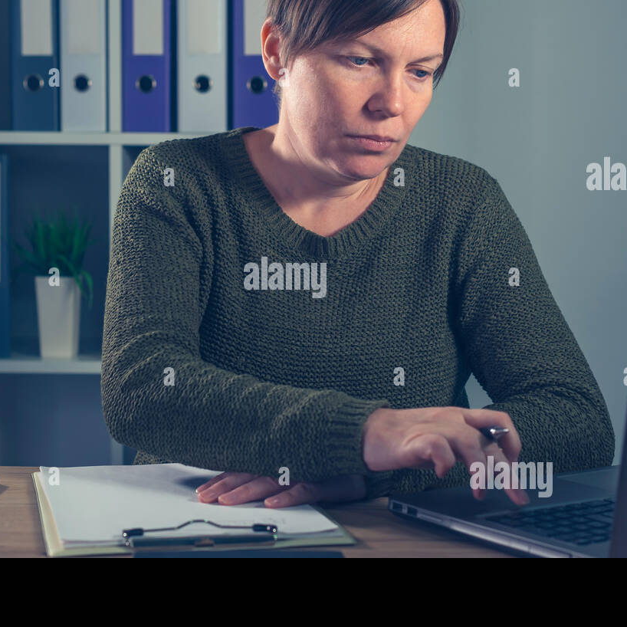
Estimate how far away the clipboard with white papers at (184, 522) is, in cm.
73.9
